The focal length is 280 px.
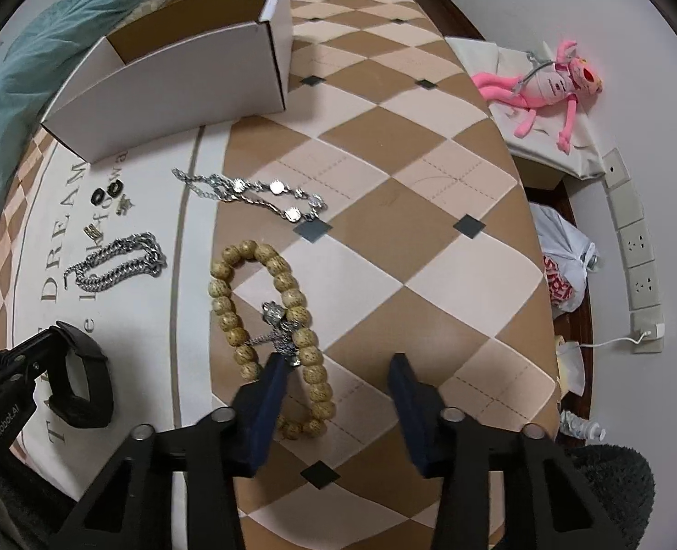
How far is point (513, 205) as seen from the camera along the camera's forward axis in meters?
0.138

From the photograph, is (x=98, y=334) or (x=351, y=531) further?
(x=98, y=334)

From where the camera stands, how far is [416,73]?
17.0cm

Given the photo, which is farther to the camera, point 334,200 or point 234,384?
point 334,200

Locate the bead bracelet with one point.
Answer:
(298, 317)

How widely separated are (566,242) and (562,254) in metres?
0.036

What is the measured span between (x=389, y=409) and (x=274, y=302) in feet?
0.235

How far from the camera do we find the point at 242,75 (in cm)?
12.3

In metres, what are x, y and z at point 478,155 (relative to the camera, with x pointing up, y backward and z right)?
(0.075, -0.149, 0.087)

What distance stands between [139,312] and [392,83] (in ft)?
0.723

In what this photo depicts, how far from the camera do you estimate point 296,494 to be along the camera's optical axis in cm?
10.4

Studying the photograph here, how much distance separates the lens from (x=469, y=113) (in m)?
0.160

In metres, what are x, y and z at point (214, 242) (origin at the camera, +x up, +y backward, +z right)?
(0.018, -0.138, -0.065)

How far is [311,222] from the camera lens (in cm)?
14.0

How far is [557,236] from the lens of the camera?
44.4 centimetres

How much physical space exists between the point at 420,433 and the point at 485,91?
65.2 centimetres

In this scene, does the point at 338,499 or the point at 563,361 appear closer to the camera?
the point at 338,499

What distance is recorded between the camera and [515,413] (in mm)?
105
